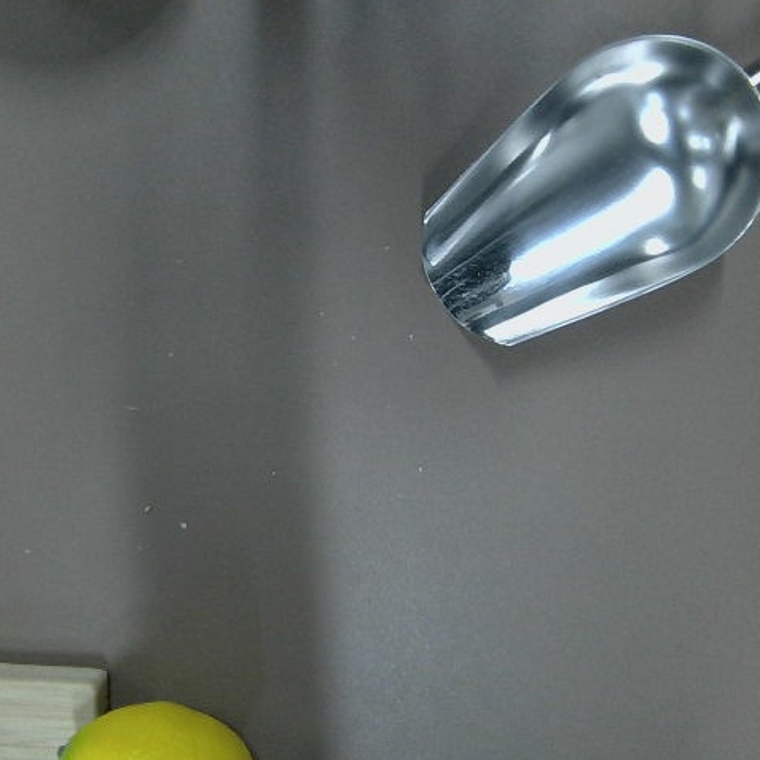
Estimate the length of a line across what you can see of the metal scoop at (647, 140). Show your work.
True span ≈ 9.8 cm
Endpoints: (581, 64), (735, 240)
Span in the image = √((735 - 581)² + (240 - 64)²) = 234 px
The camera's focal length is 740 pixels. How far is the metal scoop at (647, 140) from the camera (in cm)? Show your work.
Distance from the camera = focal length · true span / span in the image = 740 · 9.8 / 234 = 31.0 cm
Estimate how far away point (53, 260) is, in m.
0.355
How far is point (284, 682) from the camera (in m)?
0.366
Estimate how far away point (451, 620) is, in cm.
36.0
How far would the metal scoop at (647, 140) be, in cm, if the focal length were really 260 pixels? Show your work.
Distance from the camera = focal length · true span / span in the image = 260 · 9.8 / 234 = 10.9 cm
